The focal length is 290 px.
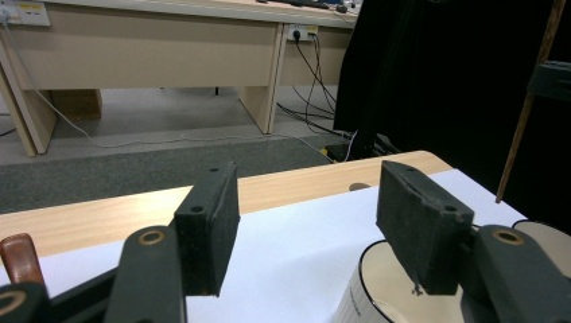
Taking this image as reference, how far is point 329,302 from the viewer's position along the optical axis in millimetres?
305

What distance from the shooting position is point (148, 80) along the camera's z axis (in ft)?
4.676

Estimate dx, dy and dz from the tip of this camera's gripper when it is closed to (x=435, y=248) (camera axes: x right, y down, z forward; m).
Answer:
(0.028, 0.014, -0.041)

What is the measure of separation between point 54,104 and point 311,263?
6.123 feet

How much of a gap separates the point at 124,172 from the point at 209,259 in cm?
152.4

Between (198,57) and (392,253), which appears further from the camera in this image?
(198,57)

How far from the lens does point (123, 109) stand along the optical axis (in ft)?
6.214

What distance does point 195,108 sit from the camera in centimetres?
206.2

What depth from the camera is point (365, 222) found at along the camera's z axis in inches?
16.15

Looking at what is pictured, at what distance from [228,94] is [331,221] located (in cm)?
207.5

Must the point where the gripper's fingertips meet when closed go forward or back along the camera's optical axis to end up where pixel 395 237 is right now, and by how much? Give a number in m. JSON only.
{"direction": "back", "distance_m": 0.021}

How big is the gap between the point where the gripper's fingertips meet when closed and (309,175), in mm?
402

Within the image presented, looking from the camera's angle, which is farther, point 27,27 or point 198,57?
point 198,57

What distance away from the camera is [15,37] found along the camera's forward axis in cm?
112.3

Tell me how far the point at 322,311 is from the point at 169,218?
0.227 m

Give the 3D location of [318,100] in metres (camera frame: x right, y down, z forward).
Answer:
(0.285, -0.521, 2.459)

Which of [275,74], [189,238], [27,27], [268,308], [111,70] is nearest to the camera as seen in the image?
[189,238]

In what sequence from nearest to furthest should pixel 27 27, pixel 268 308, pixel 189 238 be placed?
pixel 189 238
pixel 268 308
pixel 27 27

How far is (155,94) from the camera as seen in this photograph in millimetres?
2142

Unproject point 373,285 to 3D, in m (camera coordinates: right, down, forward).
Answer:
(0.086, 0.120, 0.282)

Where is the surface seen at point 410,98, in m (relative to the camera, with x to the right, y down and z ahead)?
(0.628, -0.317, 1.455)

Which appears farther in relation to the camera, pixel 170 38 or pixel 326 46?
pixel 326 46

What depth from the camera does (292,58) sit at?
166.3 centimetres

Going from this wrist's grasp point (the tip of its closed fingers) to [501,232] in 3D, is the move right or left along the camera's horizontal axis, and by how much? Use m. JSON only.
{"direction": "right", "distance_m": 0.040}

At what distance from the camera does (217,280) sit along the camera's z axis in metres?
0.076

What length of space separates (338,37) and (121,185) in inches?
54.61

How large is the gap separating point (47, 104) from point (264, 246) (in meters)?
1.666
